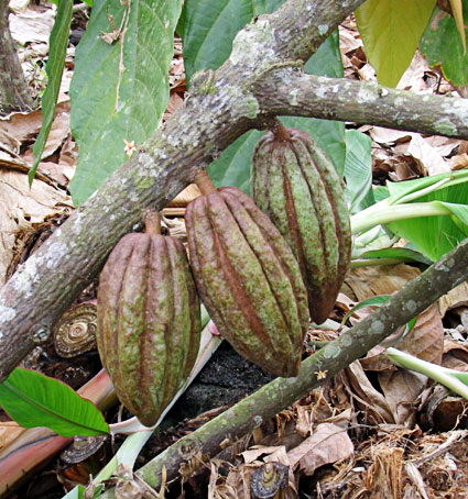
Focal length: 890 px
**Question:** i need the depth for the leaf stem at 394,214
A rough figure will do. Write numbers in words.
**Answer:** One hundred four centimetres.

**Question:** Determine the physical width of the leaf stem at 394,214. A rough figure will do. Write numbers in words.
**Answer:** Two centimetres.

